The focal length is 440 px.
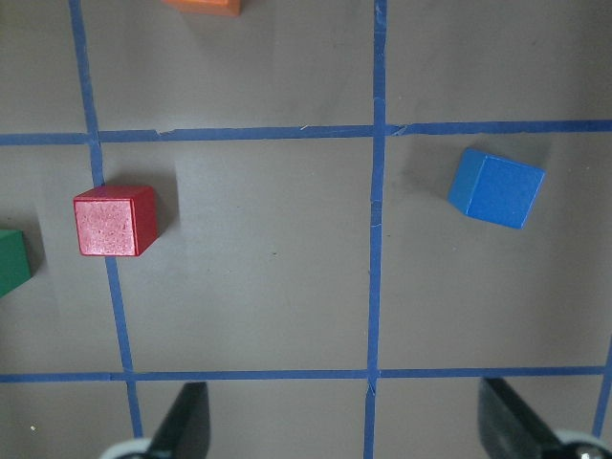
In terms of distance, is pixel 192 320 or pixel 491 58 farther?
pixel 192 320

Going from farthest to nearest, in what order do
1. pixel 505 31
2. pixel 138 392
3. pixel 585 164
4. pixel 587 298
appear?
pixel 138 392, pixel 587 298, pixel 585 164, pixel 505 31

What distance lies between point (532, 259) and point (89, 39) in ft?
1.401

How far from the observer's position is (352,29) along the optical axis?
0.354 meters

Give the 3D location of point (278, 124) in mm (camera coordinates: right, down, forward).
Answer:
(-25, -89, 377)

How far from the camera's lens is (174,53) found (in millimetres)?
361

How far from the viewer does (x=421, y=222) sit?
400mm

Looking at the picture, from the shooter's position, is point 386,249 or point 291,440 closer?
point 386,249

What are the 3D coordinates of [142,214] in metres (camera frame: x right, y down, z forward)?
(-0.137, -0.012, 0.367)

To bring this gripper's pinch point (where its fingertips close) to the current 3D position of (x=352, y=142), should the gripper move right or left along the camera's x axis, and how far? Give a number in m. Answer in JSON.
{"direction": "right", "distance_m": 0.026}

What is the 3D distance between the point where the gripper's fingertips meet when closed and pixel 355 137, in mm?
259

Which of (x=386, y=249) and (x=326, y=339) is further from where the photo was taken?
(x=326, y=339)

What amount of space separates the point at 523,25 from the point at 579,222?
0.178m

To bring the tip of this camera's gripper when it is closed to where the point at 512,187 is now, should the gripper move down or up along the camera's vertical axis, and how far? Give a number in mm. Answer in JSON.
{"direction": "up", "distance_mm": 89}

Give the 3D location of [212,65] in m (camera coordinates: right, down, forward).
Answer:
(-0.078, -0.134, 0.364)

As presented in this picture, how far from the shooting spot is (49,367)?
44.9 cm

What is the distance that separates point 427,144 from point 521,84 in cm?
8.8

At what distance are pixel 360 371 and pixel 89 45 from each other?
15.00 inches

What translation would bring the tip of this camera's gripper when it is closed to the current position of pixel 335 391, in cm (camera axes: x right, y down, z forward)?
(1.6, 10.7, 29.2)

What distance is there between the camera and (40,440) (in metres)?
0.476

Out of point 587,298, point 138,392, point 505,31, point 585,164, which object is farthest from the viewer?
point 138,392

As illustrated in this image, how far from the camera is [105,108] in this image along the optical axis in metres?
0.375

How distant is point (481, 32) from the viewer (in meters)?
0.354

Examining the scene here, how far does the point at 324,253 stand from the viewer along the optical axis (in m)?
0.410

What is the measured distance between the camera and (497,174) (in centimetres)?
33.5

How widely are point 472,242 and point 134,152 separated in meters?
0.311

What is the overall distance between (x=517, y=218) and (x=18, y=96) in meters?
0.420
